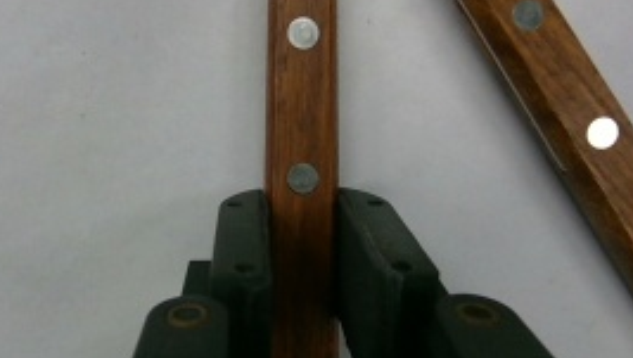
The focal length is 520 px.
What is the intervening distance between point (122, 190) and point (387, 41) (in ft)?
0.212

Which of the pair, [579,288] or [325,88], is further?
[579,288]

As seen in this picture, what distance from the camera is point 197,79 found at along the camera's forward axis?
0.352 feet

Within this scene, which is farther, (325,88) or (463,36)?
(463,36)

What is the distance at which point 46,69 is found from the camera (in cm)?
10.4

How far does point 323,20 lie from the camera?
0.087 metres

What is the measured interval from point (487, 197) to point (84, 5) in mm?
95

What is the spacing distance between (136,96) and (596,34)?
0.322ft

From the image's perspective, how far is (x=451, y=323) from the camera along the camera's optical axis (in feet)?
0.221

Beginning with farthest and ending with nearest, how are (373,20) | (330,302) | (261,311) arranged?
(373,20)
(330,302)
(261,311)

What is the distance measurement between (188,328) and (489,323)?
0.038 m

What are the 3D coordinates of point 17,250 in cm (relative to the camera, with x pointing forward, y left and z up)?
(10.4, 6.4, -1.5)

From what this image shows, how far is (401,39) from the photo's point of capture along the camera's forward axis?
0.112 metres

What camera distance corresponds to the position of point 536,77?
10.2 cm

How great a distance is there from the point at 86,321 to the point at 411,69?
88 mm

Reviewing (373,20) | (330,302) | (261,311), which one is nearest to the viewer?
(261,311)

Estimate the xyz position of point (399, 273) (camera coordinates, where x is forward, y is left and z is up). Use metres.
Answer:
(0.070, -0.011, -0.013)

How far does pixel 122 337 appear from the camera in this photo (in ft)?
0.350

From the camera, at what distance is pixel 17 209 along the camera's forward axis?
4.07 inches

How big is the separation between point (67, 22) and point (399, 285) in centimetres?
8.6

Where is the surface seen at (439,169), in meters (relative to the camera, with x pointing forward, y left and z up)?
(0.114, -0.026, 0.002)

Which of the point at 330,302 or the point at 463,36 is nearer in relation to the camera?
the point at 330,302

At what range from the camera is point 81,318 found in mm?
105
